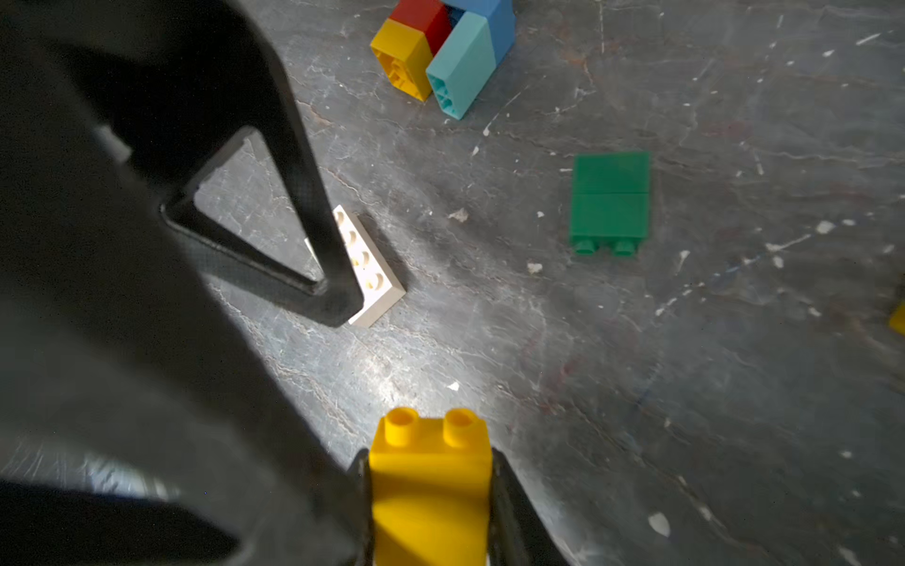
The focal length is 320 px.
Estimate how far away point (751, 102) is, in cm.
14.7
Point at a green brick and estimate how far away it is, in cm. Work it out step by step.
Position in the image: (614, 173)
Edge pixels: (610, 154), (611, 193)
Apparent size = √((611 - 610)² + (193 - 154)²) = 39 px
True size ≈ 1.7 cm
Depth = focal length · true size / apparent size = 320 · 1.7 / 39 = 13.9 cm
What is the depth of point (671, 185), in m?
0.152
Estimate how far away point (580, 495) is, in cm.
13.9
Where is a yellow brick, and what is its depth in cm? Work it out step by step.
Position in the image: (431, 458)
Edge pixels: (372, 486), (489, 486)
Apparent size = 489 - 372 = 117 px
True size ≈ 3.0 cm
Depth = focal length · true size / apparent size = 320 · 3.0 / 117 = 8.2 cm
